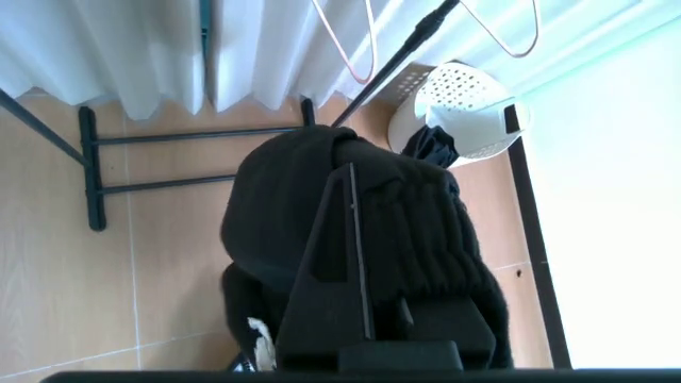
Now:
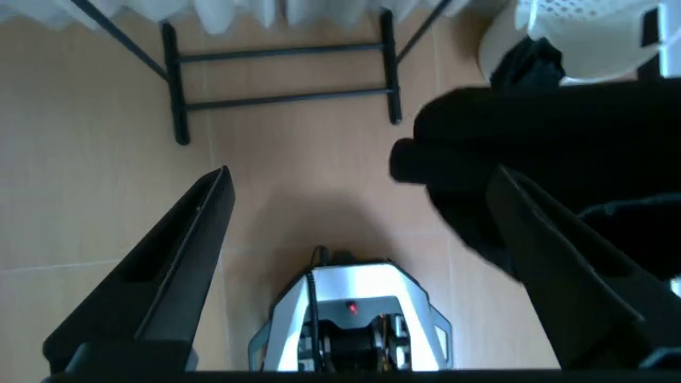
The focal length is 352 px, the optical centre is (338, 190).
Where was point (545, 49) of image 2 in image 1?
[440, 134]
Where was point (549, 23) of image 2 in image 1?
[440, 112]
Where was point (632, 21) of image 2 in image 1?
[498, 113]
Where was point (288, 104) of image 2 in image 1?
[216, 185]
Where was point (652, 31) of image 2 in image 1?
[513, 121]
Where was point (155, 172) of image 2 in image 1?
[63, 263]
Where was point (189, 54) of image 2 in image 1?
[110, 137]
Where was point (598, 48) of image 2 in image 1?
[479, 133]
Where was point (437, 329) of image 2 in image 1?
out of view
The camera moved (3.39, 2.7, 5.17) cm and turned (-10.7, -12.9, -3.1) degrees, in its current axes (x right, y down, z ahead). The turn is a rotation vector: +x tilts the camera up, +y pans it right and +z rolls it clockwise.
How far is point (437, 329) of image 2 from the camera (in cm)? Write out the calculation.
Same point in image 1: out of view, so can't triangulate
Estimated depth ≈ 109.4 cm
